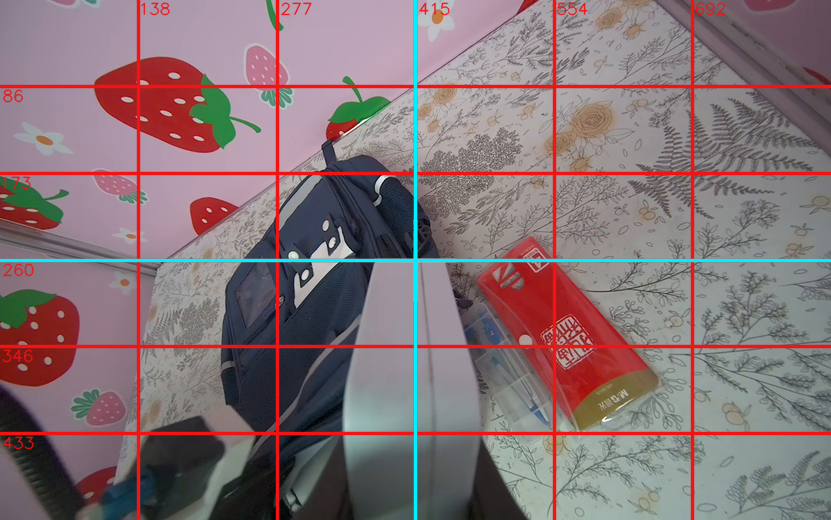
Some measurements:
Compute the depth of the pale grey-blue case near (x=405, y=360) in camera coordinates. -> approx. 68mm
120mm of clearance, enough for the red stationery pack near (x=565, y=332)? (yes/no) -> yes
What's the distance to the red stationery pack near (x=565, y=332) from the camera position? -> approx. 278mm
